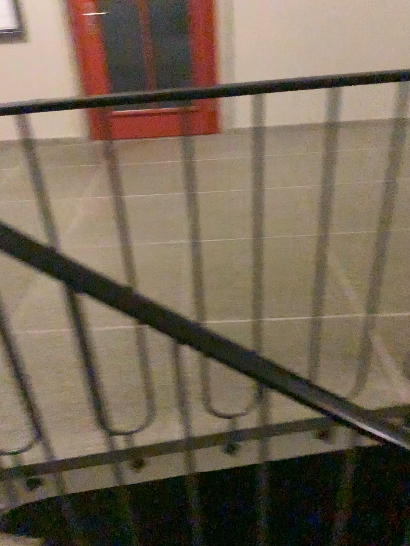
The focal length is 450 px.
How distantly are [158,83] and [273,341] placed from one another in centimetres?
293

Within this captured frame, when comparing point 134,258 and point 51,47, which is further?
point 51,47

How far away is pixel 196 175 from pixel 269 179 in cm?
52

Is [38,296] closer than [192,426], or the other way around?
[192,426]

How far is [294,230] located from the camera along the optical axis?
2393 millimetres

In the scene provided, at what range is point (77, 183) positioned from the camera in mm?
3148

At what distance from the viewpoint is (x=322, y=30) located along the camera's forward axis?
3.69 metres

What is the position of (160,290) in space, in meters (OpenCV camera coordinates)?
(-0.18, 0.10, 1.90)

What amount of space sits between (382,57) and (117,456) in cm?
369

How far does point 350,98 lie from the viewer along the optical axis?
4230mm

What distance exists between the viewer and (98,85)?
3.89 meters

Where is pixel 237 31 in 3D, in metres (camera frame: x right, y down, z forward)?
(0.27, -1.93, 3.70)

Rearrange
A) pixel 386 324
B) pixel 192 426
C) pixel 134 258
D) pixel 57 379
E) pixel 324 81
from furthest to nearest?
pixel 134 258 → pixel 386 324 → pixel 57 379 → pixel 192 426 → pixel 324 81

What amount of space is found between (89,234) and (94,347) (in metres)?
0.95

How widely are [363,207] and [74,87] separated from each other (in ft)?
8.90

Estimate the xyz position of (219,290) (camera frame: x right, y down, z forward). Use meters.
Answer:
(0.07, 0.10, 1.89)

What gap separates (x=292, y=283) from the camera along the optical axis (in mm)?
1932

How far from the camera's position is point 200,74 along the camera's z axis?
12.5 feet

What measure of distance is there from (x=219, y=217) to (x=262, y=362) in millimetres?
1889

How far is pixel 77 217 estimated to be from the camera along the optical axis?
2.63 m

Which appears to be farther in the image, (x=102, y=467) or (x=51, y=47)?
(x=51, y=47)

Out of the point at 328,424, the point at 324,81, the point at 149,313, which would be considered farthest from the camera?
the point at 328,424

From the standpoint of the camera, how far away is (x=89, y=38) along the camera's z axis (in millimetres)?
3727
